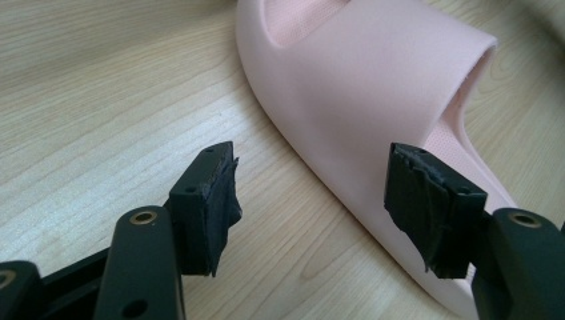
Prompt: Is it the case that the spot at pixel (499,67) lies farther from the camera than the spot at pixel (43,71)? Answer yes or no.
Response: Yes.

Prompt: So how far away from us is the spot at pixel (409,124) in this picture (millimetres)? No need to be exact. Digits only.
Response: 131

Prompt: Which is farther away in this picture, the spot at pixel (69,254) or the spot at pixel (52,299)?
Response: spot at pixel (69,254)

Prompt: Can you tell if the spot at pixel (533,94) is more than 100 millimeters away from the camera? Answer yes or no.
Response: Yes.

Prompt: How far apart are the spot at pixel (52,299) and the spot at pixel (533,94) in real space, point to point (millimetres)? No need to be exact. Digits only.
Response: 389

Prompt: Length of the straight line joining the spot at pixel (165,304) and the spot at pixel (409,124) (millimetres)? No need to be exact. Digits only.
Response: 120

